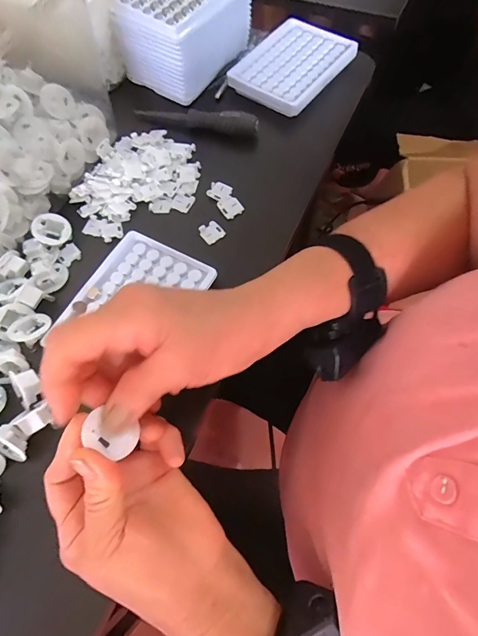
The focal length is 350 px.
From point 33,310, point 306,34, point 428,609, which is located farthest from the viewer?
point 306,34

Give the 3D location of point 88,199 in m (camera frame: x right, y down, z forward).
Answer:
(-0.154, -0.121, 0.362)

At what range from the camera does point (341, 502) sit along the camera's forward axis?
0.22 m

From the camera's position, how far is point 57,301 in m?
0.33

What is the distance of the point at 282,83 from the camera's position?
15.77 inches

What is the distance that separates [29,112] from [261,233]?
285 mm

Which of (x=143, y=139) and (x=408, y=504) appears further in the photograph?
(x=143, y=139)

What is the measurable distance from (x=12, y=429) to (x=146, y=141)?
311 mm

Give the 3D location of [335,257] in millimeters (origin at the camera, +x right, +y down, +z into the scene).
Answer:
(65, -41, 240)

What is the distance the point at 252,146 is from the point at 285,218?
0.10m

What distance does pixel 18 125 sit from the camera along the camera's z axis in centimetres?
35.0

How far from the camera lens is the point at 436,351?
198mm

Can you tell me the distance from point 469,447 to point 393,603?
3.30 inches

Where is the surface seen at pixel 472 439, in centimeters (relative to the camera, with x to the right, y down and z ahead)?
(11.1, 5.8, 16.8)

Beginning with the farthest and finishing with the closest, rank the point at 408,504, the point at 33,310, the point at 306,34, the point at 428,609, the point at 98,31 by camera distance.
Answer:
the point at 306,34 > the point at 98,31 > the point at 33,310 > the point at 408,504 > the point at 428,609

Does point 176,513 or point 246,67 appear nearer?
point 176,513

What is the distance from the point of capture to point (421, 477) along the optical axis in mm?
184

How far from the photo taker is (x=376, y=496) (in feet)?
0.65

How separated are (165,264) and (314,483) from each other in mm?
220

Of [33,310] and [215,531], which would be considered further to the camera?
[33,310]

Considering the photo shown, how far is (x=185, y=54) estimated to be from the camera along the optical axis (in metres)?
0.37

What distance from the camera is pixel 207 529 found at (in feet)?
0.73

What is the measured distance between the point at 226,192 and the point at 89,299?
17.0 centimetres
